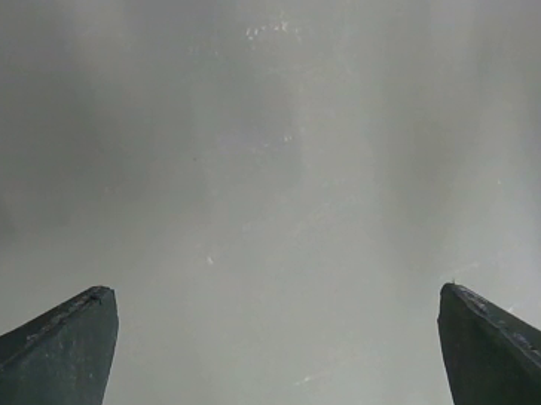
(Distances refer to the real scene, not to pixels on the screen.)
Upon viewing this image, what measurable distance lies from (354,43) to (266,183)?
2.12 inches

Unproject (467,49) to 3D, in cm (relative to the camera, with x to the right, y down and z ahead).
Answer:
(7.2, -5.6, 21.3)

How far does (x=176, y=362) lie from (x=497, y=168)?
15.5 cm

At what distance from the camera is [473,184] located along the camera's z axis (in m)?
0.245

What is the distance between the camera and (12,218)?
0.532 ft

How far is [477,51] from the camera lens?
0.216 m

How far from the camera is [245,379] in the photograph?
0.230 meters

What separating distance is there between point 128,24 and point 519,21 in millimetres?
147

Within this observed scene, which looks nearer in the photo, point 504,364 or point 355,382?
point 504,364

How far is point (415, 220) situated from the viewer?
238mm

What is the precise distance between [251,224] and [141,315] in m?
0.048

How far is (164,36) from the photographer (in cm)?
16.1

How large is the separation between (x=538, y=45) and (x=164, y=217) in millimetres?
161

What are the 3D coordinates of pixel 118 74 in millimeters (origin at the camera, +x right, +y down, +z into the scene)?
(-42, -35, 160)

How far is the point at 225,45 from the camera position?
17.0 cm

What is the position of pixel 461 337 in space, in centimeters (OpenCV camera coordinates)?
(4.3, 3.0, 12.9)

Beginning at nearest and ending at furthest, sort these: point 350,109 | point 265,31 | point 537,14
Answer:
point 265,31 < point 350,109 < point 537,14

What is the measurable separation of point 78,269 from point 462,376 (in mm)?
115

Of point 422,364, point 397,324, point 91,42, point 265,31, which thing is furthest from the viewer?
point 422,364

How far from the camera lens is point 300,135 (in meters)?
0.195

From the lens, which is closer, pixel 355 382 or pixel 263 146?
pixel 263 146

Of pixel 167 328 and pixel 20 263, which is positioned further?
pixel 167 328

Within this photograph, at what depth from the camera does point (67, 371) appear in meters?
0.114
